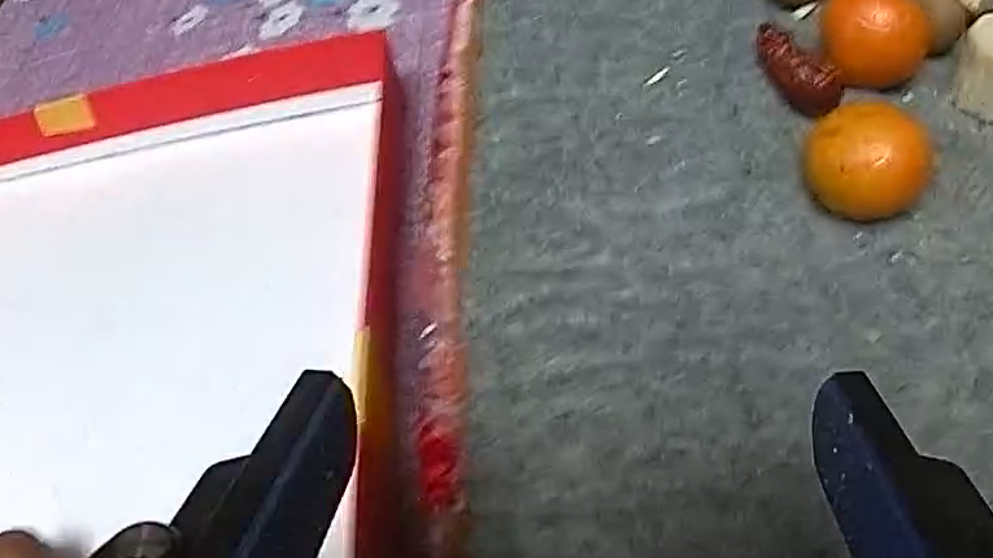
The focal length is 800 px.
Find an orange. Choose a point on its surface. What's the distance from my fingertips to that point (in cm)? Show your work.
Where the fingertips would meet: at (582, 379), depth ≈ 13.1 cm
Orange: at (863, 156), depth ≈ 19.0 cm
Ahead = object depth − fingertip depth = 19.0 − 13.1 = 5.9 cm
Right of the fingertips ≈ 7.0 cm
Down from the fingertips ≈ -3.8 cm
Straight-line distance = √(ahead² + right² + down²) = √(5.9² + 7.0² + (-3.8)²) = 9.9 cm
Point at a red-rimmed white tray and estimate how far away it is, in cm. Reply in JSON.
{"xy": [56, 309], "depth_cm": 21.2}
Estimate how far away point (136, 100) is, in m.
0.26
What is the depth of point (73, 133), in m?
0.26
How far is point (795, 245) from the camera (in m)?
0.20
